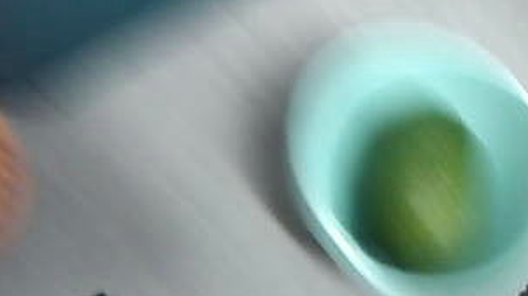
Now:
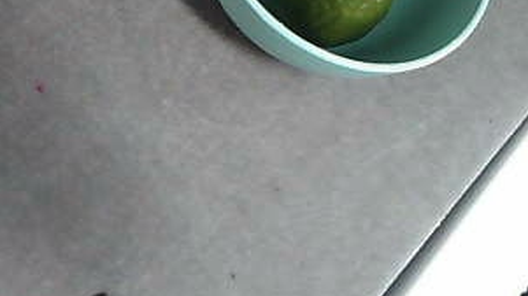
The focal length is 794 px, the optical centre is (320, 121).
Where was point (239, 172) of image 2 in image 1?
out of view
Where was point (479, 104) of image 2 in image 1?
out of view
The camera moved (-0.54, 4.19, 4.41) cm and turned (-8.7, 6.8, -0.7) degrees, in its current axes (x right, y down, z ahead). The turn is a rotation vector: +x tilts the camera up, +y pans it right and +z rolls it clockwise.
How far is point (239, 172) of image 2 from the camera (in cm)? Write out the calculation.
Match in image 1: out of view, so can't triangulate
Depth ≈ 30.8 cm
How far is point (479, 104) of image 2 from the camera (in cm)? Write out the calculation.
Match in image 1: out of view, so can't triangulate
Depth ≈ 36.3 cm
